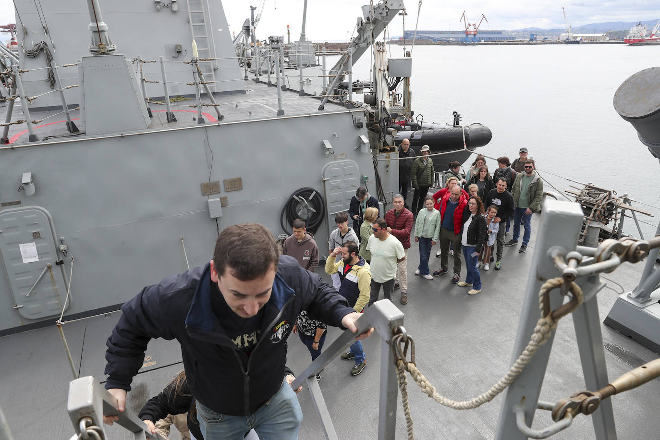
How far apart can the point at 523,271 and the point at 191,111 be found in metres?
6.20

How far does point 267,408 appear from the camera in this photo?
2.07 metres

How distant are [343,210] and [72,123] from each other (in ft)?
13.7

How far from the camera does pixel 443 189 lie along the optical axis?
6.40 meters

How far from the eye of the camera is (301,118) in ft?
21.5

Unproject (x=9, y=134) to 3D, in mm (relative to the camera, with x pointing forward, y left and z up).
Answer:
(6332, 4792, 1276)

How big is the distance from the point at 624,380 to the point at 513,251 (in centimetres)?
656

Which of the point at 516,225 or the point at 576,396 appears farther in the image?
the point at 516,225

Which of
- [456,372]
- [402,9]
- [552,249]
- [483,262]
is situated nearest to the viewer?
[552,249]

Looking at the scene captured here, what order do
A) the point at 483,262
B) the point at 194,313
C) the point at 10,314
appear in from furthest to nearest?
the point at 483,262
the point at 10,314
the point at 194,313

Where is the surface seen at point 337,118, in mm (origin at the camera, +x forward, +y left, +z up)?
(6824, -128, 1631)

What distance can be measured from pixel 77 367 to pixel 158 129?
10.3ft

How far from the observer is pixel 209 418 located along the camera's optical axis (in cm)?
200

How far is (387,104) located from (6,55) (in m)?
8.13

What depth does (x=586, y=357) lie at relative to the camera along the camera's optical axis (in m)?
1.29

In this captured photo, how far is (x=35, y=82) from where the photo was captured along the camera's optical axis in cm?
801

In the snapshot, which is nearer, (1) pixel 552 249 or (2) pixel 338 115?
(1) pixel 552 249

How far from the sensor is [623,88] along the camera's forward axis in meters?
3.59

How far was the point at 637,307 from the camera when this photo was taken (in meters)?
4.80

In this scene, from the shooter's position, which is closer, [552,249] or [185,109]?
[552,249]

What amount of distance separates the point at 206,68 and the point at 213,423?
26.1 ft

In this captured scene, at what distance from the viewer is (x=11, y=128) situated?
6.95m

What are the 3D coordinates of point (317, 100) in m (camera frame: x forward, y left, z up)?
(9.12, 0.27, 2.58)
